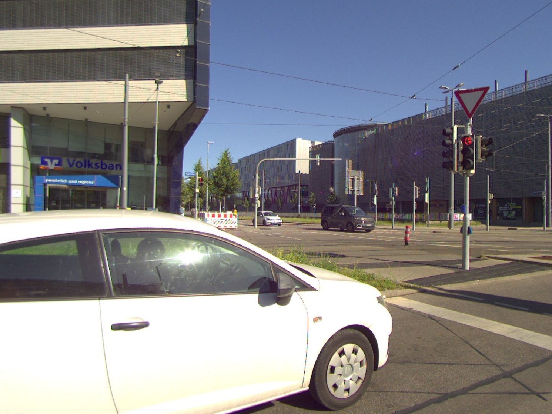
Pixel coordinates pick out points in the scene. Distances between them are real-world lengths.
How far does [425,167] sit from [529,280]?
253 ft

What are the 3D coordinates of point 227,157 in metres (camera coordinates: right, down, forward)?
(-4.87, -4.75, 36.88)

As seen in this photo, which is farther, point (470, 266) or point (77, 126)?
point (77, 126)

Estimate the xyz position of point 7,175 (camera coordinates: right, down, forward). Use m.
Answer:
(-21.25, -2.42, 29.77)

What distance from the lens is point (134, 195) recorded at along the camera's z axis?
37340mm

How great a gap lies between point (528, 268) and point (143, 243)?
9.32 metres

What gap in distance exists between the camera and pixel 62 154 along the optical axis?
3043 centimetres

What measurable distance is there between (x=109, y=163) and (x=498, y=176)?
63.0m

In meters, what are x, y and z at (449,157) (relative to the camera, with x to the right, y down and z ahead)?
(4.30, -1.17, 8.87)

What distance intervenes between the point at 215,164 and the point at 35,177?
14553 mm

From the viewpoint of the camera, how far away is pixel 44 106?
2793cm

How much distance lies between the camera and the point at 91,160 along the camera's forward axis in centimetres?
3147

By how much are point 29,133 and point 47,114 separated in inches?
77.6

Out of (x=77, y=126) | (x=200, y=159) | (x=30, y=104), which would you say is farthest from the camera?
(x=200, y=159)

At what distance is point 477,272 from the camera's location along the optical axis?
8.10 metres

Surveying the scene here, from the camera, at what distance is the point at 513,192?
61.6 m

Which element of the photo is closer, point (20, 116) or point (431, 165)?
point (20, 116)

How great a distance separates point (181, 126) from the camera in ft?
91.2

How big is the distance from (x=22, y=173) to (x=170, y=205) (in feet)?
37.2

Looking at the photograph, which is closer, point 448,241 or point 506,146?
point 448,241

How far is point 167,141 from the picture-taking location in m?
34.2

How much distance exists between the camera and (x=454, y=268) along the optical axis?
28.0 feet

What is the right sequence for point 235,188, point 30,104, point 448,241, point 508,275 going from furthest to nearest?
point 235,188 → point 30,104 → point 448,241 → point 508,275
